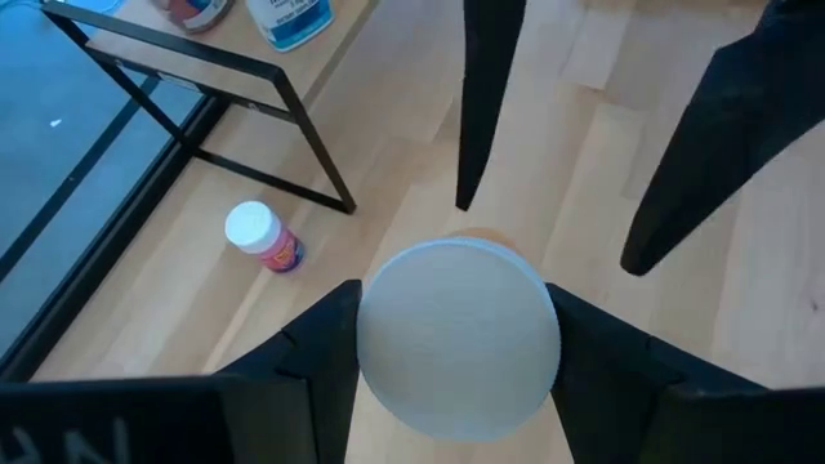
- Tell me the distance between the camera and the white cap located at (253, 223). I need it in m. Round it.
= 0.32
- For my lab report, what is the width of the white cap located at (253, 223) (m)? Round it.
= 0.04
